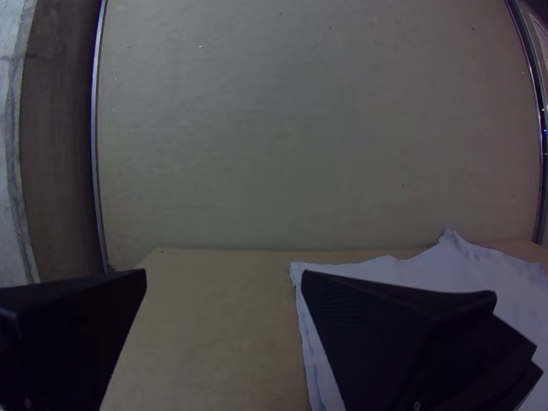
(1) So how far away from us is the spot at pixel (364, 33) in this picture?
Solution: 0.513 metres
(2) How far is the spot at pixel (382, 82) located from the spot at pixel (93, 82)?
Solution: 0.703 metres
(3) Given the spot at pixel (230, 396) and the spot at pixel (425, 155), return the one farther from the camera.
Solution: the spot at pixel (425, 155)
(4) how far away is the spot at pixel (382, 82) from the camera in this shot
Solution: 0.537 metres
